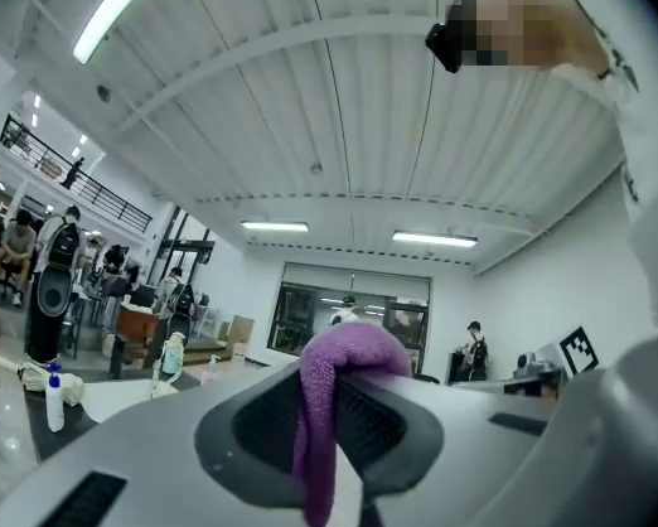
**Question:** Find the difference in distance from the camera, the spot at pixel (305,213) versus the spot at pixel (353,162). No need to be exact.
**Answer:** Measured from the camera, the spot at pixel (305,213) sits behind the spot at pixel (353,162) by 1.1 meters.

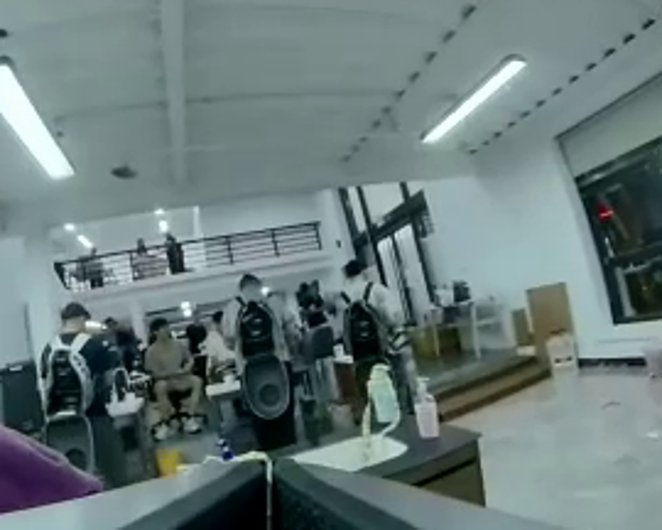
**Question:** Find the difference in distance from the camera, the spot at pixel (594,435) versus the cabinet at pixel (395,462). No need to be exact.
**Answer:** Measured from the camera, the spot at pixel (594,435) sits behind the cabinet at pixel (395,462) by 1.2 meters.

